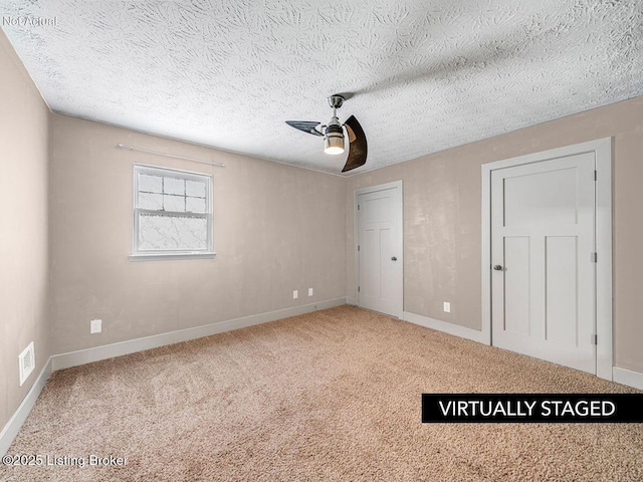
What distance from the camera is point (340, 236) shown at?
4938 millimetres

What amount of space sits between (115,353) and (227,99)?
2716mm

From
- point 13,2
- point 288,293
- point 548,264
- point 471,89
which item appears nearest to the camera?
point 13,2

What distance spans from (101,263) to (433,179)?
3.94 metres

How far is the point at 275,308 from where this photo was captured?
13.5ft

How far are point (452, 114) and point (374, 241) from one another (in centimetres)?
231

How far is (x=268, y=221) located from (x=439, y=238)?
92.5 inches

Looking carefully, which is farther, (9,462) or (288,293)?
(288,293)

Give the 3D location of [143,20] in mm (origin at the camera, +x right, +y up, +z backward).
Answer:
(-941, 1164, -1483)

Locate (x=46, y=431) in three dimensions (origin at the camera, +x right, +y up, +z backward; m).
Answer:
(-1.72, -1.19, -1.76)

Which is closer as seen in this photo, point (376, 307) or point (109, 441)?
point (109, 441)

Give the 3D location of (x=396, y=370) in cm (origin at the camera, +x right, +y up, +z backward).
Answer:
(69, -119, -259)

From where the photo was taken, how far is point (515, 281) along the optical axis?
2.98 metres

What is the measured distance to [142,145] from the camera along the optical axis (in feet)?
9.97

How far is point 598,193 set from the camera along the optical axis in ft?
8.00

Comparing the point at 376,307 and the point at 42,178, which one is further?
the point at 376,307

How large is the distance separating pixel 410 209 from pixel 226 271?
2.67 meters

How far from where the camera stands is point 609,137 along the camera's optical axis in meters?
2.40

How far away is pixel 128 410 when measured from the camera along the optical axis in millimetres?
1987

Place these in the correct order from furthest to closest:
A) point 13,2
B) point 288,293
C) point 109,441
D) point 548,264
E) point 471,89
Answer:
point 288,293 → point 548,264 → point 471,89 → point 109,441 → point 13,2

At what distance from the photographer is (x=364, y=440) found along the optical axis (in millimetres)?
1687

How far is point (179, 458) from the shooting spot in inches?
61.1

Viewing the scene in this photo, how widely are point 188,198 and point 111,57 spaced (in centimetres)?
176
